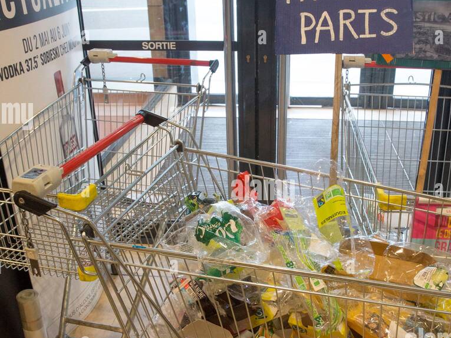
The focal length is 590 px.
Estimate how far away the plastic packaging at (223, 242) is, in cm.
183.6
